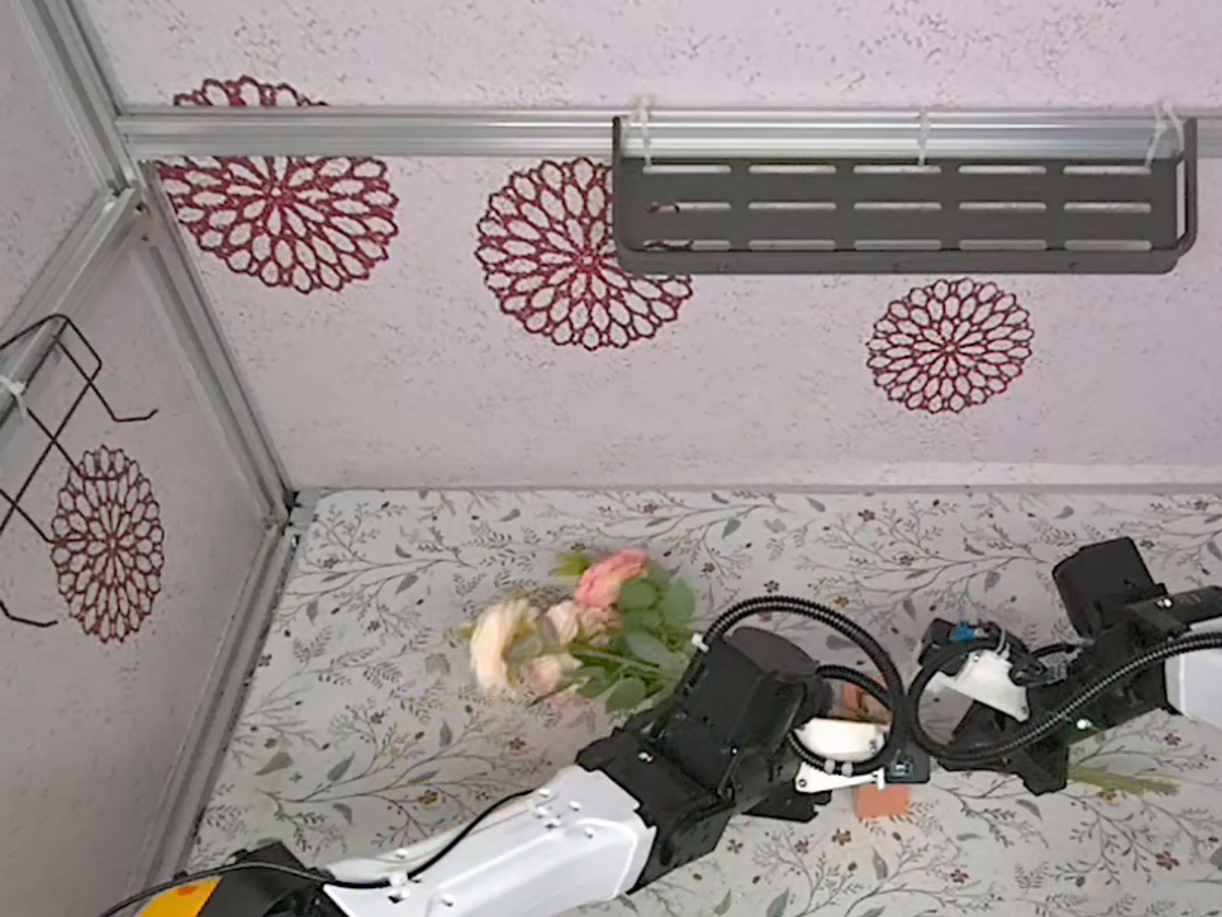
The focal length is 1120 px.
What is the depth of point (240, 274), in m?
1.062
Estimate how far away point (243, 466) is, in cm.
120.7
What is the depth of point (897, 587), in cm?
115.9
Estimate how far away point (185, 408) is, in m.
1.120
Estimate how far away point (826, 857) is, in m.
0.965
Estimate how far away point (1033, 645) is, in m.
0.836
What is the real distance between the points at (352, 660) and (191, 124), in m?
0.492
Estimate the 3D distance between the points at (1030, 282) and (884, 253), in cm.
21.1
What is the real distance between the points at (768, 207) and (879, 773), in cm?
49.9
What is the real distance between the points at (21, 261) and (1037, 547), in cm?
95.0
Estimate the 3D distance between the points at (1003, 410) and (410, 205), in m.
0.632
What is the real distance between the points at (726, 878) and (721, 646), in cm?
35.7
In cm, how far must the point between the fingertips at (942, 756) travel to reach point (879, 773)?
18.9
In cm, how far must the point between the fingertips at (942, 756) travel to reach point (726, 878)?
21.2
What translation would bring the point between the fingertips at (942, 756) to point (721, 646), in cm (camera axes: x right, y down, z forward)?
-17.3, -10.1, -25.5
